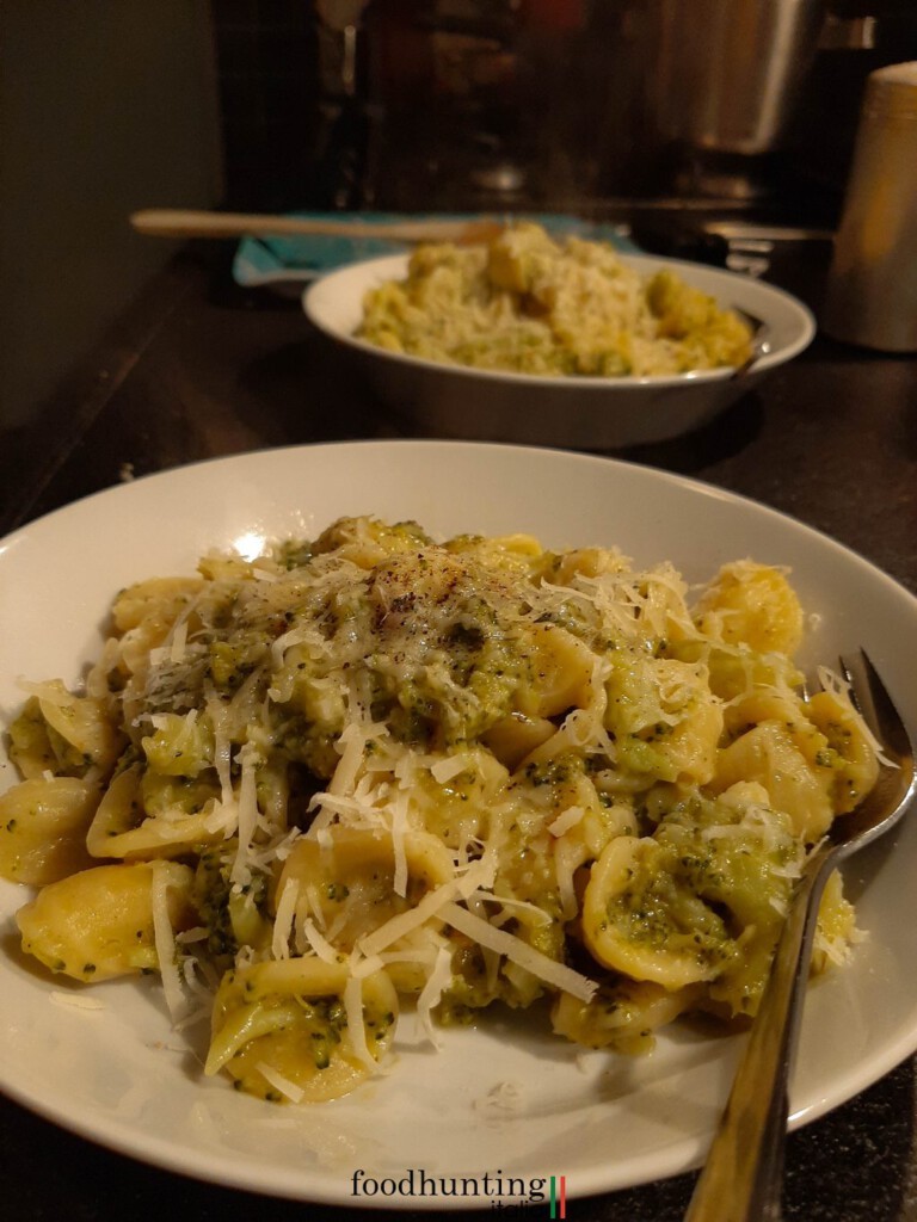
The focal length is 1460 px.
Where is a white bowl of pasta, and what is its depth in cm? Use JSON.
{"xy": [567, 343], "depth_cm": 72.6}
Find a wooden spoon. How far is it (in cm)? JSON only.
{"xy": [307, 226], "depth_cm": 84.8}
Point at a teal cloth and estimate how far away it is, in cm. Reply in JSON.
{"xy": [357, 250], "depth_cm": 93.9}
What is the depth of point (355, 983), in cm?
44.5
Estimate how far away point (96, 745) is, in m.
0.500
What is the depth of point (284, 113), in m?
1.086
